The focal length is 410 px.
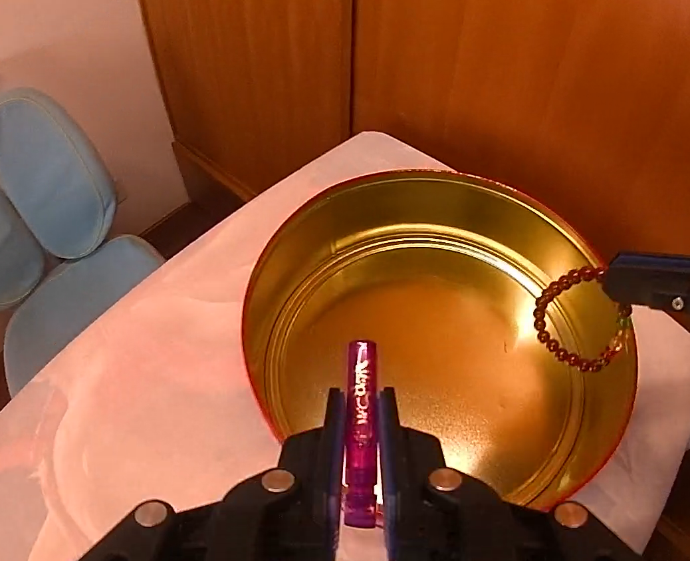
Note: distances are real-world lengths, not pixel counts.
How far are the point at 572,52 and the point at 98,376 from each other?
0.526m

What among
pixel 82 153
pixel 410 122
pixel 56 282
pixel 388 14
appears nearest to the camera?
pixel 388 14

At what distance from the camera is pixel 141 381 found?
29.8 centimetres

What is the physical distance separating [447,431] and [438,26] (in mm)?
420

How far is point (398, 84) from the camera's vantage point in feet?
1.623

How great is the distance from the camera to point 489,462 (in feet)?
0.847

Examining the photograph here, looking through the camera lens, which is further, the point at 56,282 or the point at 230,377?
the point at 56,282

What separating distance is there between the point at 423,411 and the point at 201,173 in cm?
102.0

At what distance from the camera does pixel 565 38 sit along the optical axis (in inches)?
11.85

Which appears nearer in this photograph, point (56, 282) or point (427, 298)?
point (427, 298)

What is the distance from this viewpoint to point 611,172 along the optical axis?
34.9 centimetres

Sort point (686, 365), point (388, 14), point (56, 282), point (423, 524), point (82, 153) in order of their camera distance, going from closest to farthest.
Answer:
point (423, 524) → point (686, 365) → point (388, 14) → point (82, 153) → point (56, 282)

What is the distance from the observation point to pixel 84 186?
660 millimetres

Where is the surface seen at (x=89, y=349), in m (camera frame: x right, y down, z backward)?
(-0.231, 0.058, -0.312)

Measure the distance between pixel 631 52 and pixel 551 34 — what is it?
8.3 centimetres

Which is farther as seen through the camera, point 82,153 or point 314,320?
point 82,153

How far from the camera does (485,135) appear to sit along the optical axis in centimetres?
44.8

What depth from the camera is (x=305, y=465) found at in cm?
8.6

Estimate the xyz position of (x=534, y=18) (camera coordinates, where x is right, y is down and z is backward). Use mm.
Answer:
(182, -262, -311)

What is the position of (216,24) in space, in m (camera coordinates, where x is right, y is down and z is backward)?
(-0.247, -0.488, -0.639)

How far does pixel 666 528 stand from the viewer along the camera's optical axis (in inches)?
18.77

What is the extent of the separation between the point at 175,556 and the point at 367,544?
0.215 m

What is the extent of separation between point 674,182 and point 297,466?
0.419 meters
